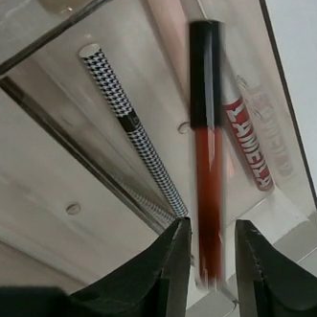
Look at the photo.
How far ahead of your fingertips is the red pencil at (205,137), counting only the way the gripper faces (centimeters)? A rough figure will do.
1 centimeter
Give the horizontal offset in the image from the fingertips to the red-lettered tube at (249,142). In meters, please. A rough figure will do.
0.02 meters to the right
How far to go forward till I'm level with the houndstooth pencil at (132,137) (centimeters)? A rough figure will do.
6 centimeters
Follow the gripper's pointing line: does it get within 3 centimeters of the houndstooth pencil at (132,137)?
no
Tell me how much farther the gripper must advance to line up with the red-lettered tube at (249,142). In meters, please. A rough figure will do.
0.08 meters
